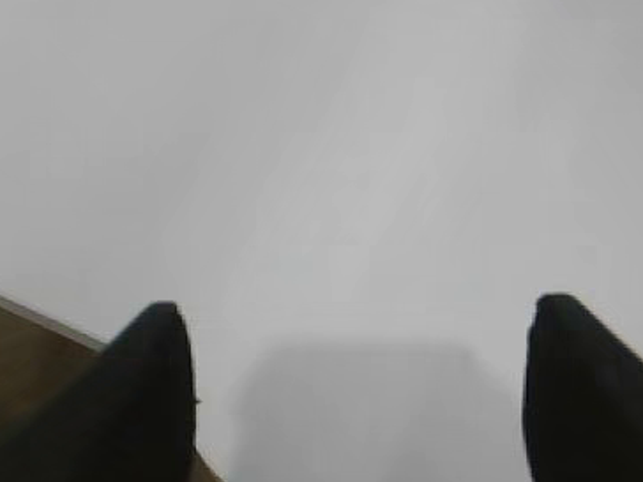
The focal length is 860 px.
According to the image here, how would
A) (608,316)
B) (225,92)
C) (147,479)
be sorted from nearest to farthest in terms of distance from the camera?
(147,479) < (608,316) < (225,92)

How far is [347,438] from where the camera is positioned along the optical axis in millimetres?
275

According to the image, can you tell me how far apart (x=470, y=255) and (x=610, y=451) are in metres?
0.216

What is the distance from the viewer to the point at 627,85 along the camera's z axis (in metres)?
0.333

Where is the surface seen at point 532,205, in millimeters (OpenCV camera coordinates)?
(76, -13, 309)

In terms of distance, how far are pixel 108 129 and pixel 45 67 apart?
40 millimetres

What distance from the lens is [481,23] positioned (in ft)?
1.143

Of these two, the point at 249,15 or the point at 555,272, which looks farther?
the point at 249,15

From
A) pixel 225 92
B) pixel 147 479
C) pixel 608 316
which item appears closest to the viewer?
pixel 147 479

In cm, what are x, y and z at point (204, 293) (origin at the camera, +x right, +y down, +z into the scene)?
(-3.9, 1.8, 29.7)

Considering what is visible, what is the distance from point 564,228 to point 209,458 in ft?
0.470

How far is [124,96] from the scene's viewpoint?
33.4cm

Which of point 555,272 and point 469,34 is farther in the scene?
point 469,34

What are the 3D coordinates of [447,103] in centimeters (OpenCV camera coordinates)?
(4.9, -5.3, 33.0)

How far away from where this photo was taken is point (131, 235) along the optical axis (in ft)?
1.009

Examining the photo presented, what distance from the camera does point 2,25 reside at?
1.150 feet

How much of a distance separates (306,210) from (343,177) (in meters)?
0.019

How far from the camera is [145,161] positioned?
1.053 feet

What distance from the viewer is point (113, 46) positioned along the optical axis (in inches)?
13.58

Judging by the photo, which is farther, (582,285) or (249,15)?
(249,15)

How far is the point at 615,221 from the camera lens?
1.003ft

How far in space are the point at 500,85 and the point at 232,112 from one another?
4.13 inches

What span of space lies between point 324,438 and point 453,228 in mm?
86
